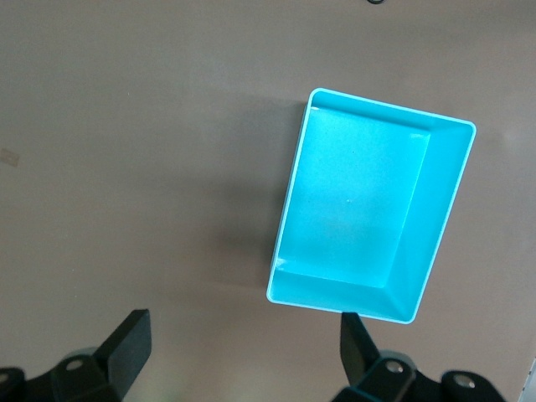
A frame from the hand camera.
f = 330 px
1. Give the horizontal offset in the image from the fingertips to the box at pixel (x=361, y=209). A rough figure will do.
175 mm right.
2. Distance the end effector must still advance to draw level with the box at pixel (x=361, y=209)? A rough figure will do.
406 mm.
